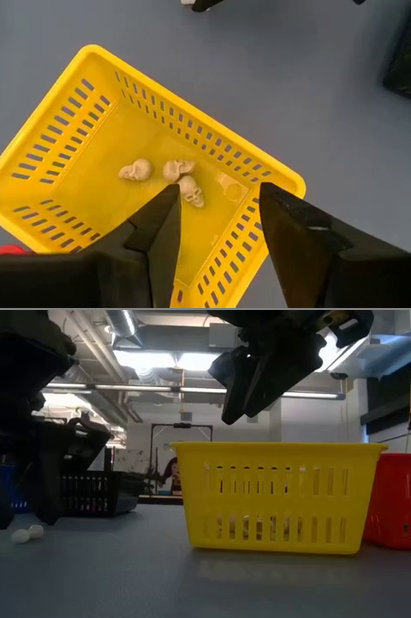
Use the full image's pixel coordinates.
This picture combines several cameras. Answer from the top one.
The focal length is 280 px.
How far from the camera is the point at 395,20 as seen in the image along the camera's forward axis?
239 mm

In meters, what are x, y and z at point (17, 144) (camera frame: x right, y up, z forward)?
(-0.105, 0.006, 0.150)

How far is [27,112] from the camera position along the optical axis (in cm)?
21.2

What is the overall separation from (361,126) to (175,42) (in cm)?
16.3

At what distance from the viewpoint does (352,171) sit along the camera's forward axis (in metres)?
0.219

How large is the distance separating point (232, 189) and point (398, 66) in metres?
0.146

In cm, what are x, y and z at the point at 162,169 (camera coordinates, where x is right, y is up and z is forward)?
(-3.1, -1.1, 20.2)

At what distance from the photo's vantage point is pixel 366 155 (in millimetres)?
222

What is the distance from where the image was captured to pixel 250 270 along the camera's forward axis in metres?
0.149

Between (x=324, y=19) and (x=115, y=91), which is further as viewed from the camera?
(x=324, y=19)

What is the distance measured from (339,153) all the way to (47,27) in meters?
0.256

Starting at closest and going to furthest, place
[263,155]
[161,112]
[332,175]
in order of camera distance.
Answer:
1. [263,155]
2. [161,112]
3. [332,175]

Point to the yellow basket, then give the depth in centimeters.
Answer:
(39, 153), 16.8 centimeters

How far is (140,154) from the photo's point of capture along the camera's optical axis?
20.9 centimetres

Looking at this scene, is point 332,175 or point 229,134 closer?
point 229,134

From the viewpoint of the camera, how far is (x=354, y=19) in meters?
0.237

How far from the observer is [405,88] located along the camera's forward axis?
0.212 metres

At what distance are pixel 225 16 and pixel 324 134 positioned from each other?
125 millimetres
